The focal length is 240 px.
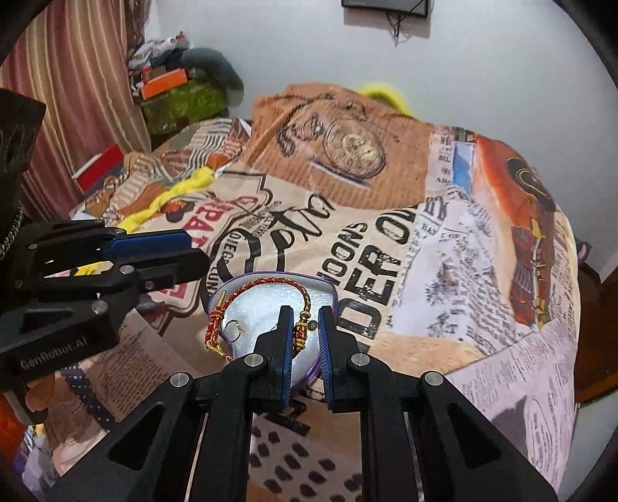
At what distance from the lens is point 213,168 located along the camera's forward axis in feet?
2.41

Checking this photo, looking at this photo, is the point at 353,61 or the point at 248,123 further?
the point at 353,61

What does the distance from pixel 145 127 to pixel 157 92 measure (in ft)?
1.36

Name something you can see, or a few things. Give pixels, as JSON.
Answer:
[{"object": "small ring", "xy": [234, 328]}, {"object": "striped curtain", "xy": [77, 96]}]

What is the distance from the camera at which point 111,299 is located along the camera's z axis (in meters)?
0.07

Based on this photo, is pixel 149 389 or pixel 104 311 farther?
pixel 149 389

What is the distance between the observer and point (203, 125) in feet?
2.82

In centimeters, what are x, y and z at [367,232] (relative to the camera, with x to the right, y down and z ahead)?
(6.8, -2.4, 24.0)

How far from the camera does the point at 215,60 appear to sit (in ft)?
3.22

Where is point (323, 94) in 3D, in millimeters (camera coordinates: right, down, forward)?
(49, -351, 432)

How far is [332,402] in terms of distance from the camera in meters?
0.07

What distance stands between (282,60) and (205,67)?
463mm

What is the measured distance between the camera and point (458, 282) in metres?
0.19

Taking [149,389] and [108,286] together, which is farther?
[149,389]

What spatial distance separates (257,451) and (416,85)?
1325 millimetres

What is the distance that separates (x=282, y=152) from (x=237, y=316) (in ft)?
1.08

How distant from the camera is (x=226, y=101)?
1383 millimetres

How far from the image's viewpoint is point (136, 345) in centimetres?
17.8
